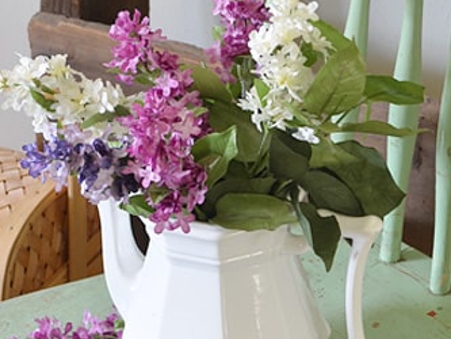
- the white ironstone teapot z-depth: 1.53 meters
